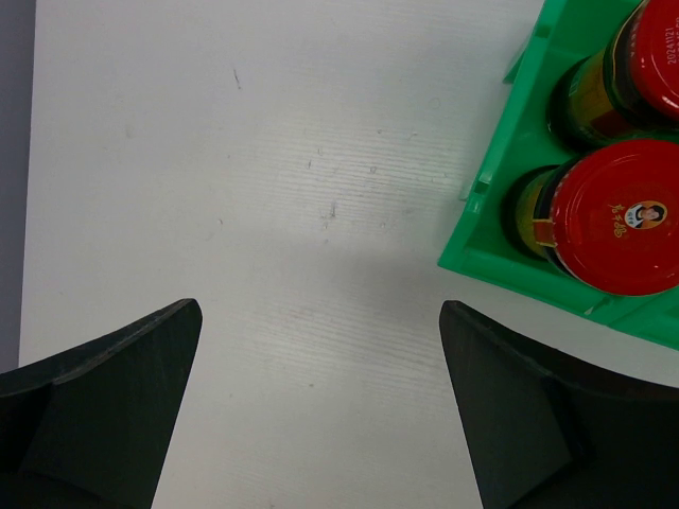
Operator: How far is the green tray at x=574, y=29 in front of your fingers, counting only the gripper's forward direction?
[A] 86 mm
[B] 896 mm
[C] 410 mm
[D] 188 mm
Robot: [D] 188 mm
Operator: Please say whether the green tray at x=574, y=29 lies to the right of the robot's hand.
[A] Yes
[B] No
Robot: [A] Yes
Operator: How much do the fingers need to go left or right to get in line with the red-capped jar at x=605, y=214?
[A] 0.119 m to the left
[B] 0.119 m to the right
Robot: [B] 0.119 m to the right
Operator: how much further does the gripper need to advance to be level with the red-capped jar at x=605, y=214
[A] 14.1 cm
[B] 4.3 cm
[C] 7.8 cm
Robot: [B] 4.3 cm
